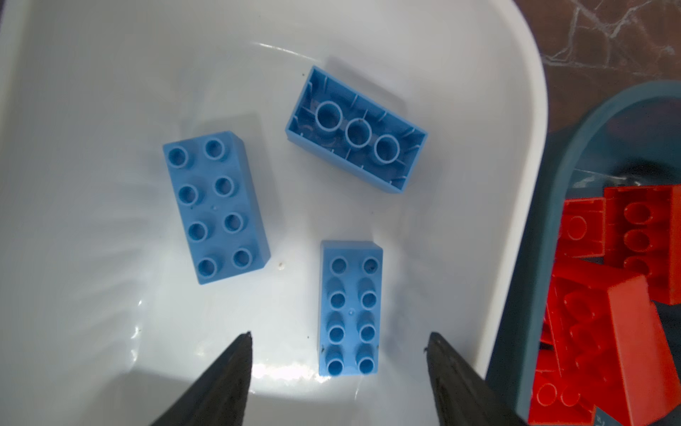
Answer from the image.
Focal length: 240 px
Suppose the picture is shown in a mirror. Does the white tub at (x=124, y=76) then appear on the left? Format: JSON Answer: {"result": "no"}
With the least rotation, the arm should get the white tub at (x=124, y=76) off the edge of the image. Should the camera yaw left or right? Format: JSON Answer: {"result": "right"}
If you stood in front of the camera, facing it, which way, right or left, would you turn your head to look straight at the blue brick at (x=209, y=170)? Format: JSON Answer: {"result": "right"}
